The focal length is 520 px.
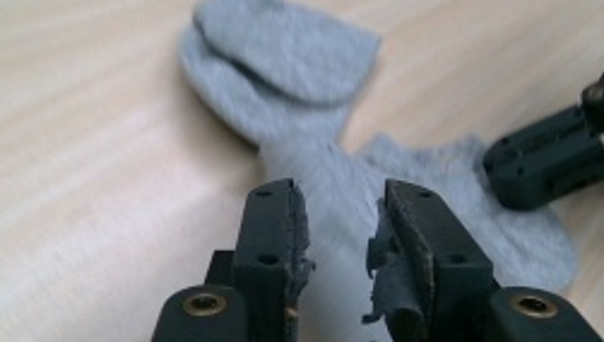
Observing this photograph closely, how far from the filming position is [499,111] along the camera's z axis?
0.252 m

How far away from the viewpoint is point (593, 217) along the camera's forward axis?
22.3cm

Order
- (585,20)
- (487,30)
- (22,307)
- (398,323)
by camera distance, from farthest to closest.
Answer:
(585,20), (487,30), (22,307), (398,323)

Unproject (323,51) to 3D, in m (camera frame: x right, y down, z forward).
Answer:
(0.009, -0.051, 0.225)

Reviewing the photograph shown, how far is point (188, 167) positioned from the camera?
18.5 cm

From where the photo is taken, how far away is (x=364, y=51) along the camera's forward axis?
232 mm

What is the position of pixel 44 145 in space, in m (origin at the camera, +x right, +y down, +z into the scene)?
(-0.087, -0.009, 0.175)

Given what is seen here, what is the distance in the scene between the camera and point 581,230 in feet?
0.711

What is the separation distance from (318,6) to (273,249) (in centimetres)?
20.7

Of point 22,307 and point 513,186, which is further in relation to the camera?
point 513,186

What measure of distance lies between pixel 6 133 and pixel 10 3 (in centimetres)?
6.9

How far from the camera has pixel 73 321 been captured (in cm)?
14.2

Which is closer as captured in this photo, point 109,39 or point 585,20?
point 109,39

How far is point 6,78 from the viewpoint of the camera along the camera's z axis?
18.8 cm

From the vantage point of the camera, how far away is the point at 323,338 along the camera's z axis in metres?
0.158

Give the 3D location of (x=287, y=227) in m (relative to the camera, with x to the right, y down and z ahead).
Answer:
(-0.003, 0.010, 0.090)

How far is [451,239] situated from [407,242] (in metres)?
0.010

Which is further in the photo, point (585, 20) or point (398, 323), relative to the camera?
point (585, 20)

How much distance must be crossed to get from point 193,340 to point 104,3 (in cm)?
19.9

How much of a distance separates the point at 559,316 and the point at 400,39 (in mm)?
216

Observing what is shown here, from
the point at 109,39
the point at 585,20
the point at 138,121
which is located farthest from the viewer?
the point at 585,20

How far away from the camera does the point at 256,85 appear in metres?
0.200

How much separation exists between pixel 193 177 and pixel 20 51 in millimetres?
85
